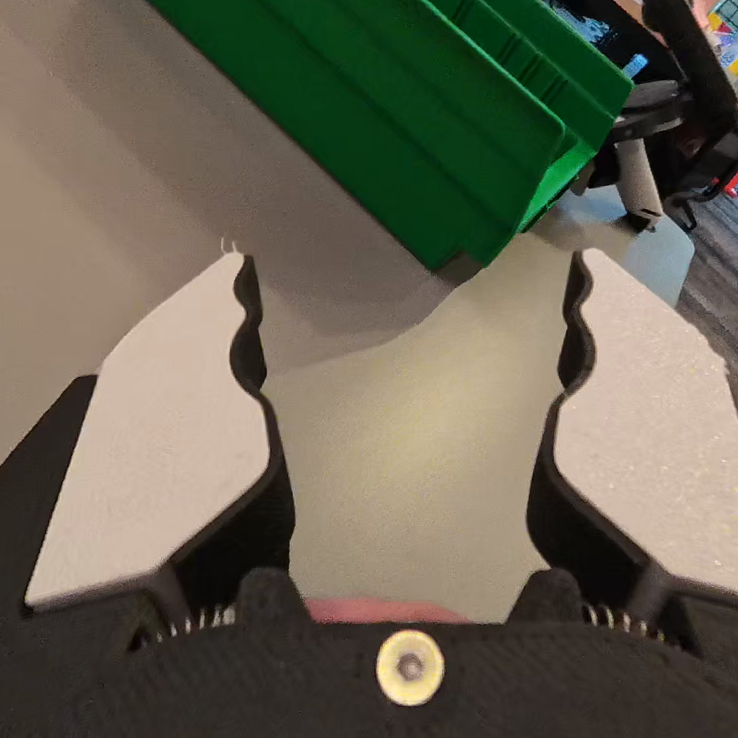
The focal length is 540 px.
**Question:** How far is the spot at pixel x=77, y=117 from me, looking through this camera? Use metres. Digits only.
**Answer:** 0.217

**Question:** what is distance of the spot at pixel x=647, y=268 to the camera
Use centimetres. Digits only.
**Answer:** 43.5

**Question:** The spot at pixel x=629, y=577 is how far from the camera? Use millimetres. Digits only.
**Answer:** 64

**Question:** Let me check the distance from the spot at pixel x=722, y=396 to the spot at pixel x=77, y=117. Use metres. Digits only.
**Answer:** 0.246

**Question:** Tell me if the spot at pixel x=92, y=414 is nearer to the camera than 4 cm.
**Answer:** No.

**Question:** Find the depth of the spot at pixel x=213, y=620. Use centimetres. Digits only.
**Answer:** 7.7

